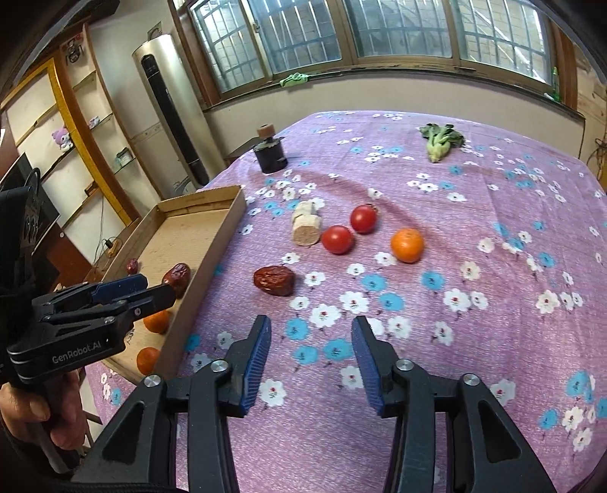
Which is at a greater distance from the camera, the surface at (320, 131) or the surface at (154, 360)?

the surface at (320, 131)

Depth difference? the surface at (316, 104) vs. the surface at (486, 227).

1025 mm

depth of the surface at (357, 143)

432 mm

camera to the surface at (355, 260) distance pls

235 mm

Let me know the depth of the surface at (124, 301).

109 mm

If you stretched a string from the surface at (486, 227) straight to the surface at (124, 301), how long would it be?

333 mm

